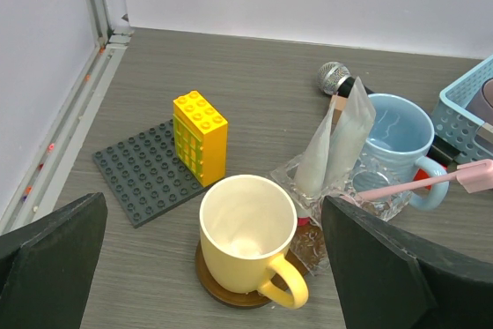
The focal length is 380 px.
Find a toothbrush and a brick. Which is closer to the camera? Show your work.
Toothbrush: at (427, 183), depth ≈ 32.5 cm
Brick: at (200, 133), depth ≈ 41.0 cm
Depths: 32.5 < 41.0
Answer: toothbrush
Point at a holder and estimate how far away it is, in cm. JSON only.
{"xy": [295, 182], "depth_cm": 36.3}
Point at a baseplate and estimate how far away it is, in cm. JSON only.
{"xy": [141, 168], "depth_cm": 49.0}
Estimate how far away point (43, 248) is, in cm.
9.6
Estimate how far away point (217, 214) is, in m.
0.359
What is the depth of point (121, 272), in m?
0.410
